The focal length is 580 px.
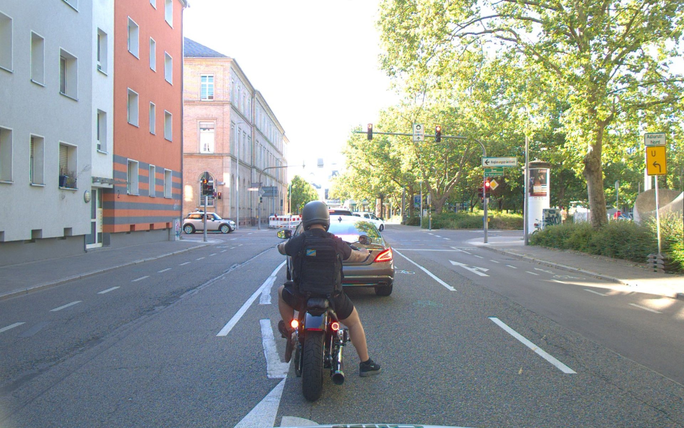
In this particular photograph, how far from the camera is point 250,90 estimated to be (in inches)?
2319

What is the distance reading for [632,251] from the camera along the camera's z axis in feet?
56.5

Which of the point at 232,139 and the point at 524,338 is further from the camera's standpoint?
the point at 232,139

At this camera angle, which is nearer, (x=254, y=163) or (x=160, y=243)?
(x=160, y=243)

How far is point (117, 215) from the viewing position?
22.0 meters

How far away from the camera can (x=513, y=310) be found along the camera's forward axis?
30.4 ft

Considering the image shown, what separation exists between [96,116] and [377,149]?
56.8m

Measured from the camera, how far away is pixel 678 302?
10611 mm

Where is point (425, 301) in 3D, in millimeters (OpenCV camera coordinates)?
(1342, 1502, 9927)

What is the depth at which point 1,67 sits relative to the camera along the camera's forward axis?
14.9 meters

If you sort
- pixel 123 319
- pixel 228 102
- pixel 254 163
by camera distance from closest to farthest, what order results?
pixel 123 319 → pixel 228 102 → pixel 254 163

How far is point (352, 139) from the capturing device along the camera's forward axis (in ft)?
243

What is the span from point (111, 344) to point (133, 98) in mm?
19553

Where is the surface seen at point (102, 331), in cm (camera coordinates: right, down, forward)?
(-331, 155, 775)

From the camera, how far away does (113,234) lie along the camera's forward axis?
22041 millimetres

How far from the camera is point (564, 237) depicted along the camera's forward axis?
2306 cm

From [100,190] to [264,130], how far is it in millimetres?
48821

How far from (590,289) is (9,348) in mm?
10566

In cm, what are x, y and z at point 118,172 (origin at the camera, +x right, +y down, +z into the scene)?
(-882, -140, 2216)

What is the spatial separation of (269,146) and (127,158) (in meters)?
52.1

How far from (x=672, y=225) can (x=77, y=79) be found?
1855 centimetres

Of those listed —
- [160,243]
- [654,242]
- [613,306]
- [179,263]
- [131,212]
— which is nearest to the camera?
[613,306]

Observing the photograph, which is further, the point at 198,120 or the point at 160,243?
the point at 198,120
